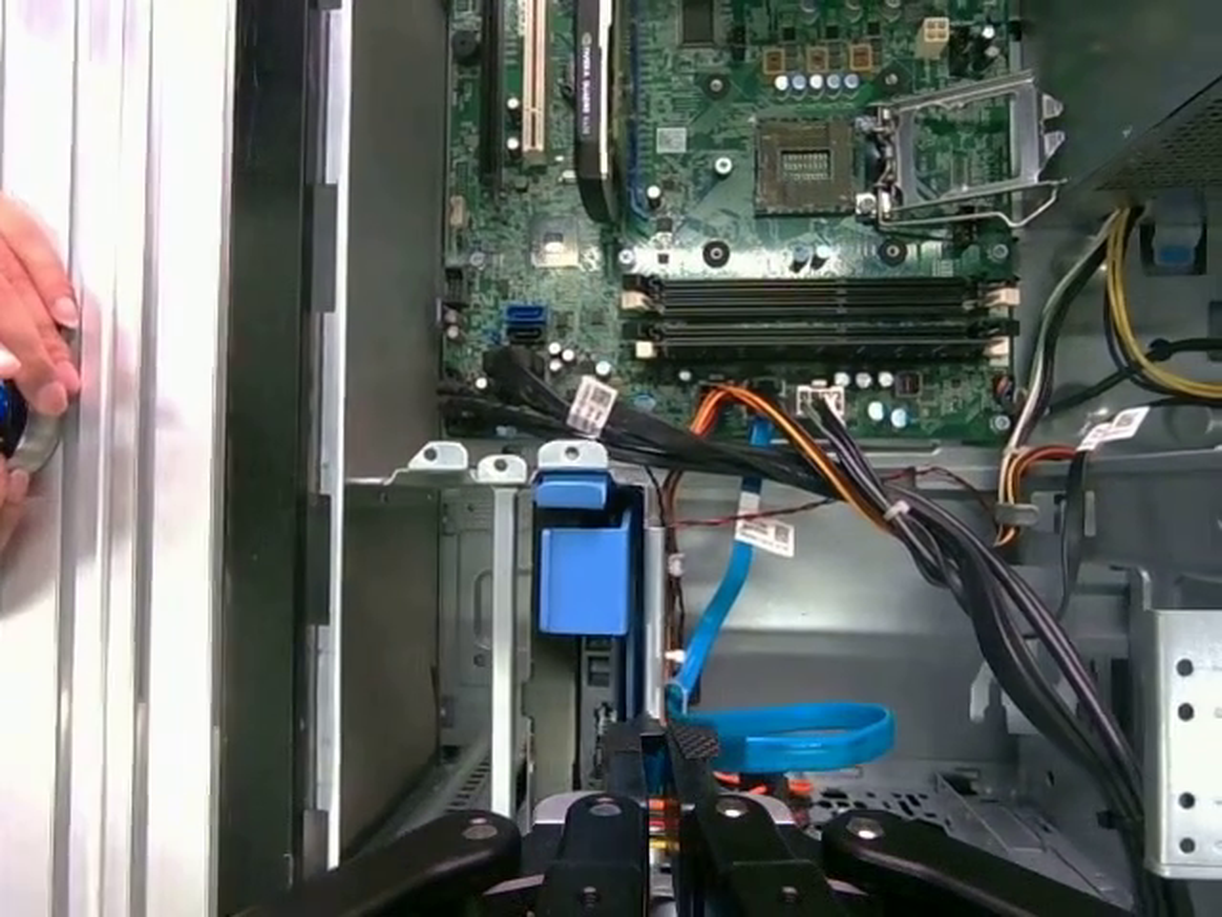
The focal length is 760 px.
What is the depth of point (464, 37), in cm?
33.6
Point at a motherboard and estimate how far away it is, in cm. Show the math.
Location: (673, 195)
Edge pixels: (447, 210), (1007, 222)
Size in the image = sqrt((1007 - 447)^2 + (222 - 210)^2) = 560 px
Physical size: about 24.2 cm
Distance from the camera = focal length * physical size / size in the image = 760 * 24.2 / 560 = 32.8 cm
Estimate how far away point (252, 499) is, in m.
0.180
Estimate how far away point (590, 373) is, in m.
0.332
